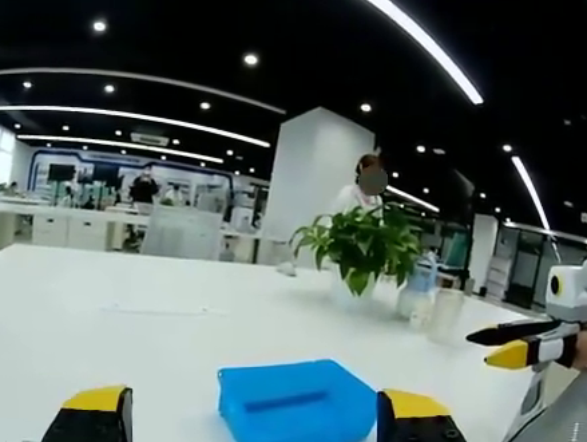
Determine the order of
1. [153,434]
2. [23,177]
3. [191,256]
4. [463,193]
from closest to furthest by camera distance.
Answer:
[153,434], [191,256], [463,193], [23,177]

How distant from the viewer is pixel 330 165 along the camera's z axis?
3.31 metres

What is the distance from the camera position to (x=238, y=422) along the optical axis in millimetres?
205

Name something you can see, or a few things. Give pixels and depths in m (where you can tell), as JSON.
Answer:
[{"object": "potted plant", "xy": [361, 243], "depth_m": 0.752}, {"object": "blue container", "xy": [297, 409], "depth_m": 0.295}, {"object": "white counter", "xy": [15, 322]}]

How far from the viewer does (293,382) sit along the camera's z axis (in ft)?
1.04

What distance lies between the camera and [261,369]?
29.4cm

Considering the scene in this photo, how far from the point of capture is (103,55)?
2342mm

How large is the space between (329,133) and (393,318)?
2.85 m

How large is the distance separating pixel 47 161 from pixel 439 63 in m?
6.02

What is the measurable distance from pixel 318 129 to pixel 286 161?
2.229 ft

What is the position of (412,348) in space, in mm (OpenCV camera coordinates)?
(284, 281, 562)

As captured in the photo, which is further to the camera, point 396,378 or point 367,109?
point 367,109

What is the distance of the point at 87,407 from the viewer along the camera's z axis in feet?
0.20

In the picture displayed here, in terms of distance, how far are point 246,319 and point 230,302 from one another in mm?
112

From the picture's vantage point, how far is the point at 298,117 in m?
3.65

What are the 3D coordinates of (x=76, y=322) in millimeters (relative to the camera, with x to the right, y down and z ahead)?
(-369, 166, 355)

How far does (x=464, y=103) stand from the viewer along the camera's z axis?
8.197 ft
